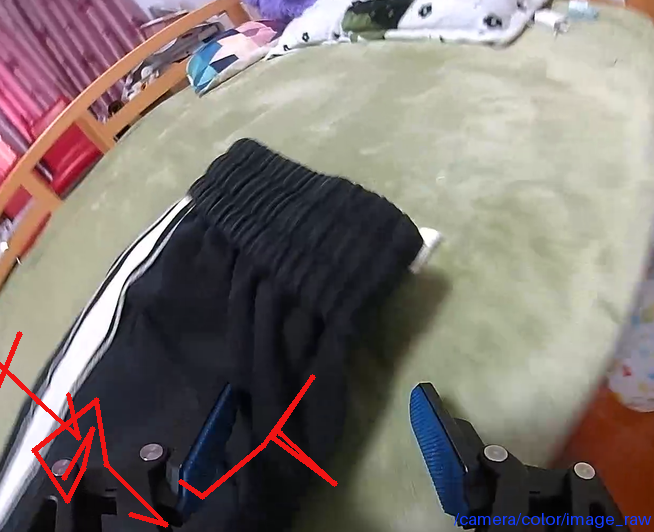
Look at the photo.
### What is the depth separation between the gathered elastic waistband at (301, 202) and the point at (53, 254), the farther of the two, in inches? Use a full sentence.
The range offset of the point at (53, 254) beyond the gathered elastic waistband at (301, 202) is 16.5 inches.

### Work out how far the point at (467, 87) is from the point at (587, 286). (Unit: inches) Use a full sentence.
A string stretched from the point at (467, 87) to the point at (587, 286) would measure 8.9 inches.

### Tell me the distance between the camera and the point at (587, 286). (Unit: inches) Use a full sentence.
Judging by eye, the point at (587, 286) is 4.6 inches from the camera.

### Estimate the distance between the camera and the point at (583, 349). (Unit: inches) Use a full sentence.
The point at (583, 349) sits 4.1 inches from the camera.

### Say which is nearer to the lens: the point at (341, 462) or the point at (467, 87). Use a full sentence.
Looking at the point at (341, 462) and the point at (467, 87), the camera sits closer to the point at (341, 462).

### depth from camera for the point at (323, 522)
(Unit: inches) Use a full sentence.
Along the camera's viewing axis, the point at (323, 522) is 4.0 inches out.

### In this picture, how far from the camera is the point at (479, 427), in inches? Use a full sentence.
Along the camera's viewing axis, the point at (479, 427) is 4.1 inches out.

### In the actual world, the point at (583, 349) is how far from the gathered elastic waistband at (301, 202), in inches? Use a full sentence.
distance from the point at (583, 349) to the gathered elastic waistband at (301, 202) is roughly 5.4 inches

